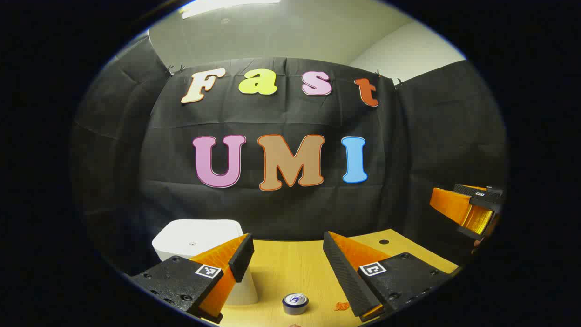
closer to viewer the point at (283, 261) vs the point at (290, 182)	The point at (283, 261)
the point at (201, 164) depth (from camera)	66.8 centimetres
depth to the point at (274, 215)	70.2 centimetres
